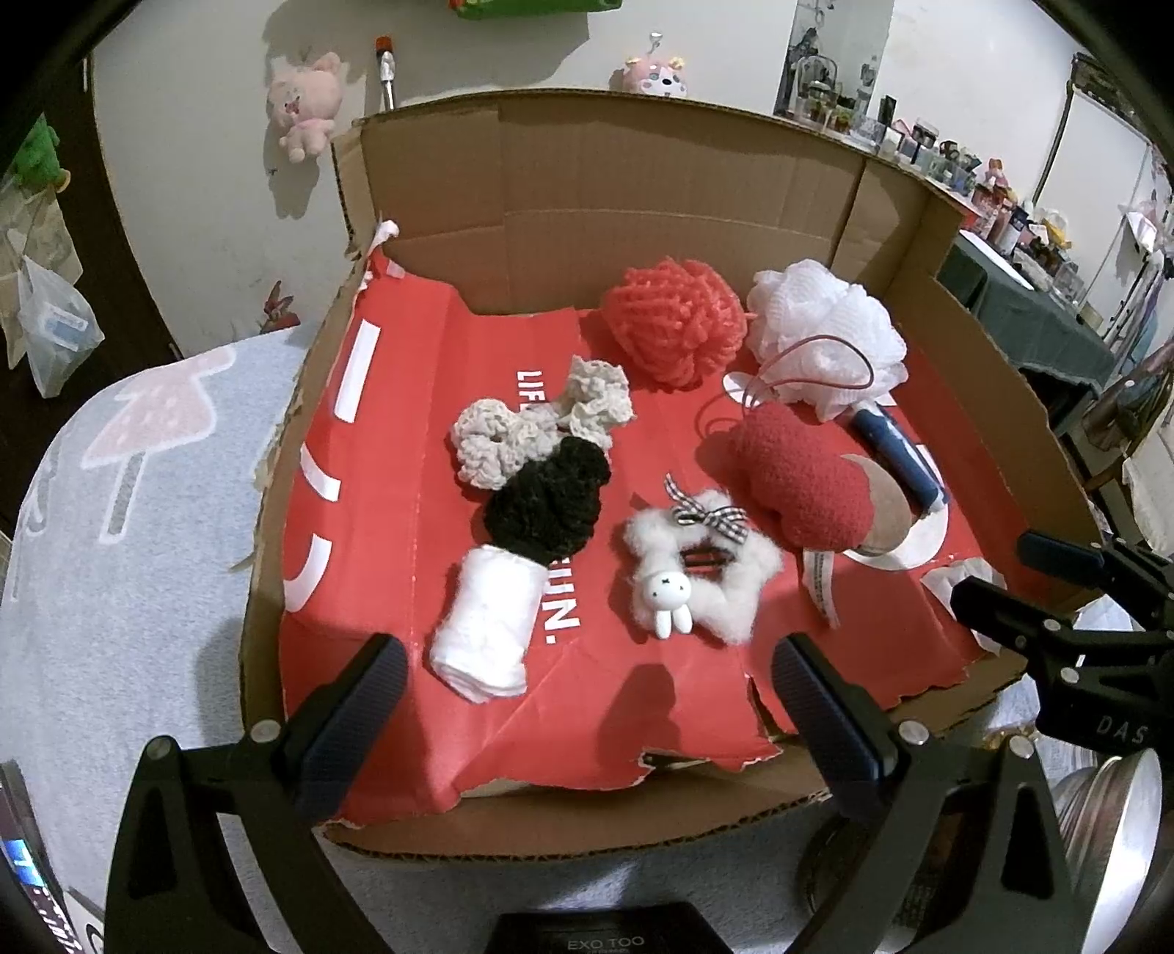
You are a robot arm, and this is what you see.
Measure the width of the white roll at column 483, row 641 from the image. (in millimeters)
27 millimeters

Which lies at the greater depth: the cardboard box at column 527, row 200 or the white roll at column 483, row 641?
The cardboard box

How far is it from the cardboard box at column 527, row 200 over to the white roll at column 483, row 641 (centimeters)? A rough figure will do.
21 centimeters

